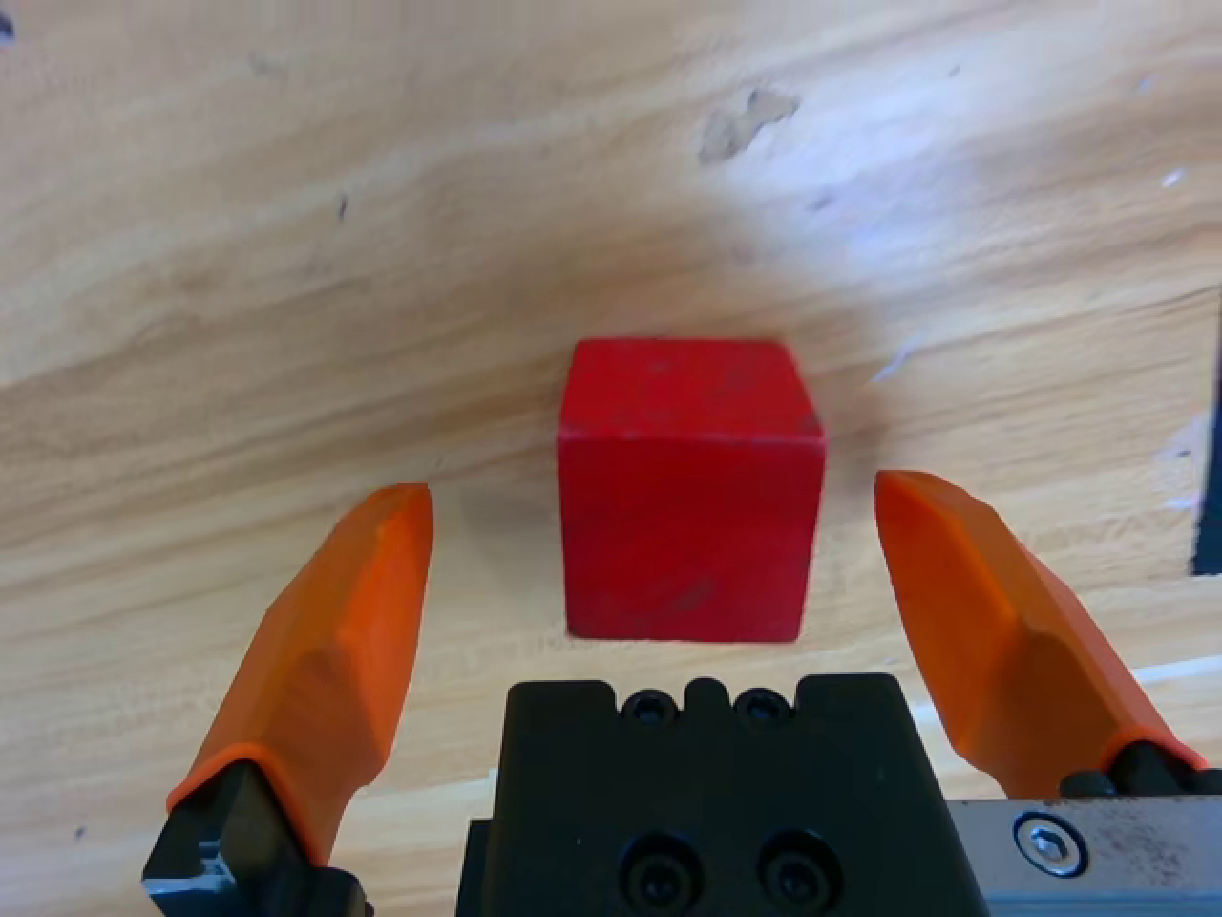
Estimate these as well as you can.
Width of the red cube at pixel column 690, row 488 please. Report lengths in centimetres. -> ~3.8 centimetres
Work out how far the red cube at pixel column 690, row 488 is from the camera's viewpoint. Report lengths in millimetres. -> ~111 millimetres
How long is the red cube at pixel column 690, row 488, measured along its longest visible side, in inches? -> ~2.1 inches
